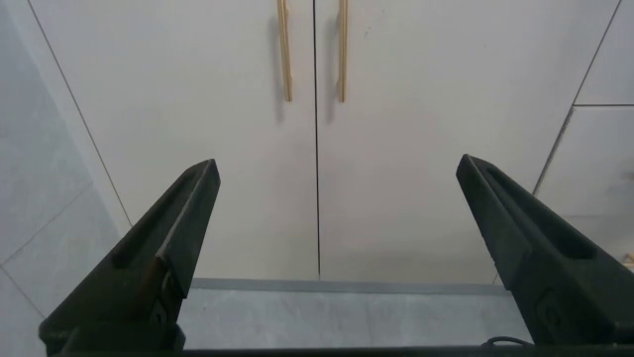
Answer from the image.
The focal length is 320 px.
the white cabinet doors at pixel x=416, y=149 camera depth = 52.6 cm
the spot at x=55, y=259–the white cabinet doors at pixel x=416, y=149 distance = 61.1 cm
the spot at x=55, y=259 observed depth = 51.6 cm
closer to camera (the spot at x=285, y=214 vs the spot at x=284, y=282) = the spot at x=285, y=214
